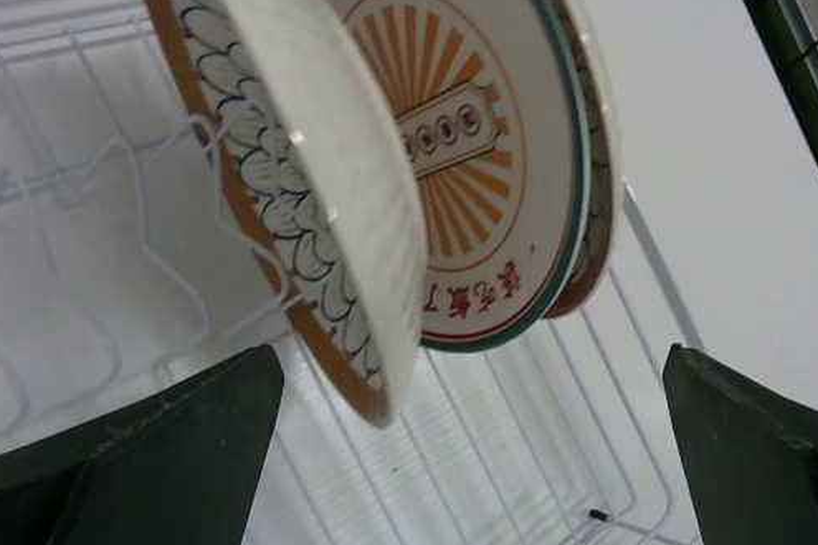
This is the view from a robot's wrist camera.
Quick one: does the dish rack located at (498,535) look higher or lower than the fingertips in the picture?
Lower.
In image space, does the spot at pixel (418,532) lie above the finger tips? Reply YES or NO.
NO.
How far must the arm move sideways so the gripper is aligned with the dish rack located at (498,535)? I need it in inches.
0.3 inches right.
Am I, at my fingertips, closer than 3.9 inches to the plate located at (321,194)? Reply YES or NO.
YES.
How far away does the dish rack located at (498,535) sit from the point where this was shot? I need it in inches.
14.9 inches.
